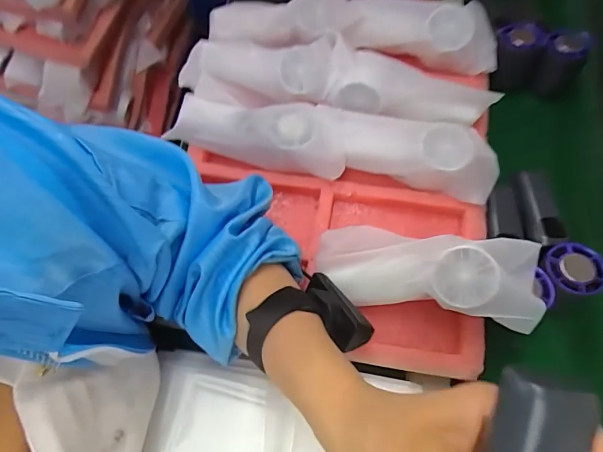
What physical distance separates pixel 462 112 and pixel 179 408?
0.41 m

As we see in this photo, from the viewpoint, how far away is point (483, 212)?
417 millimetres

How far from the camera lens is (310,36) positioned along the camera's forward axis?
46.3 cm

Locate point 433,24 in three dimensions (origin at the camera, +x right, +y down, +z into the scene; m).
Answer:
(0.158, -0.241, 0.474)

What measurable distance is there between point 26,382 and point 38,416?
2.0 centimetres

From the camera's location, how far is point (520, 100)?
1.756 ft

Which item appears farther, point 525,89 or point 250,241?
point 525,89

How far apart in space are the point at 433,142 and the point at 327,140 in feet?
0.35

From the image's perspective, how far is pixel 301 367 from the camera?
260 mm

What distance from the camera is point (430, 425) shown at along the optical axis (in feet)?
0.63

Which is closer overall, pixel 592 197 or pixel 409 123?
pixel 409 123

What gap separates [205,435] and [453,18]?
515mm

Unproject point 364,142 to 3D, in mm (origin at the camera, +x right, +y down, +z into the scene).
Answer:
(66, -87, 414)

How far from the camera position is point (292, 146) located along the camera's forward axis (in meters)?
0.41

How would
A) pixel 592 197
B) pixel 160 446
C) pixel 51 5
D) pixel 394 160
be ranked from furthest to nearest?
pixel 592 197, pixel 51 5, pixel 394 160, pixel 160 446

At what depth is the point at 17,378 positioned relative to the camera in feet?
0.70

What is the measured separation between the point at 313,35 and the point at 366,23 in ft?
0.21

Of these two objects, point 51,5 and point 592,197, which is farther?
point 592,197

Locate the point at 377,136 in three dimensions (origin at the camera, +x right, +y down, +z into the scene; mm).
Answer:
(79, -93, 413)

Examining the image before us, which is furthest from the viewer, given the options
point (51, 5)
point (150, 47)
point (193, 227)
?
point (150, 47)

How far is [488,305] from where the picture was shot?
332 millimetres

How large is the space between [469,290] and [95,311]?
0.939 feet

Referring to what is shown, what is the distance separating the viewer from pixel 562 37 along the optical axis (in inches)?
19.00
